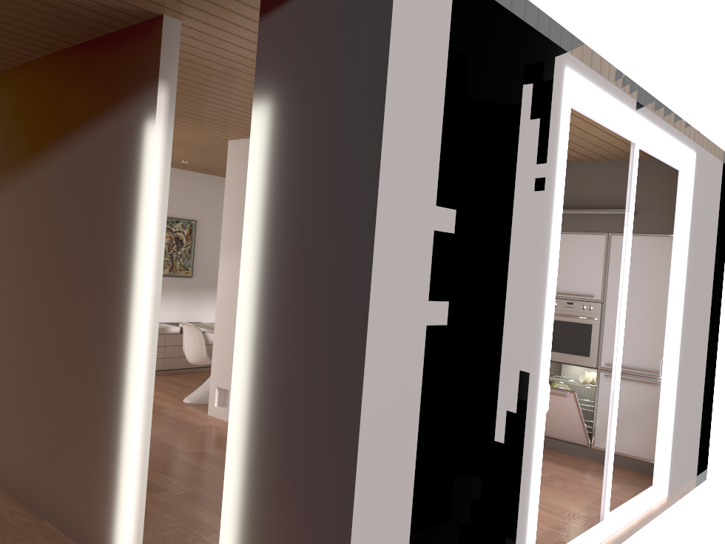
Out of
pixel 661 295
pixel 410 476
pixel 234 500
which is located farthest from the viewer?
pixel 661 295

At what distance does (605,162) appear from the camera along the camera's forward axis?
19.5ft

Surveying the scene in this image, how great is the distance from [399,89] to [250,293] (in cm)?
98

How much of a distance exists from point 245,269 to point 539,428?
168 centimetres

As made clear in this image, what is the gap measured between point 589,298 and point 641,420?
1.14 metres

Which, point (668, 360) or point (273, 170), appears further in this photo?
point (668, 360)

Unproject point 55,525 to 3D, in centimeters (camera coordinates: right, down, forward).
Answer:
(-170, 140, 362)

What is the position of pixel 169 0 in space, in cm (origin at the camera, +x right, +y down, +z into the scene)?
(-87, -122, 295)

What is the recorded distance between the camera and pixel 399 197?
90.4 inches

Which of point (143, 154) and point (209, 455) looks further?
point (209, 455)

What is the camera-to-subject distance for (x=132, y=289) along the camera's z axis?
3.20 metres

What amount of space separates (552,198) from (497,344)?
0.81 metres

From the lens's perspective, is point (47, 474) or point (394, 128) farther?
point (47, 474)

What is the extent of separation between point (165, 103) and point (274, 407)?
5.28 ft

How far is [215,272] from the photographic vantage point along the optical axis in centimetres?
949

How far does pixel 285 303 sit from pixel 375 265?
446 millimetres

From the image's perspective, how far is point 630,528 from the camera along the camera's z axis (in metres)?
4.42

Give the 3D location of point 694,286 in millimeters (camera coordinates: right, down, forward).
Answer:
(2622, 111, 5204)

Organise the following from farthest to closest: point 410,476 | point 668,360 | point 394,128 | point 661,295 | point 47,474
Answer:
point 661,295
point 668,360
point 47,474
point 410,476
point 394,128

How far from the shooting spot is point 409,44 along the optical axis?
228cm

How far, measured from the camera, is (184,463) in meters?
4.90

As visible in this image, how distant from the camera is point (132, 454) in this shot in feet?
10.3

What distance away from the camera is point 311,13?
8.06ft
